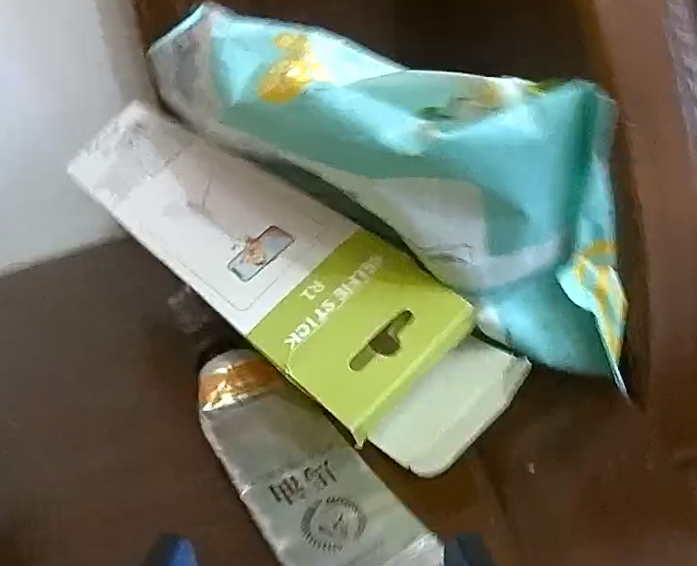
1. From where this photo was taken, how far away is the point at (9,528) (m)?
0.155 m
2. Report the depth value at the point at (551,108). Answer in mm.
123 mm
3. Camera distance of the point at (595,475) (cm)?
15.2 cm
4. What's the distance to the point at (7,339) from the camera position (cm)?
27.2 cm
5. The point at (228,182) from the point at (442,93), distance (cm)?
10.2 cm
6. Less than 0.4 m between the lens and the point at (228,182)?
yes
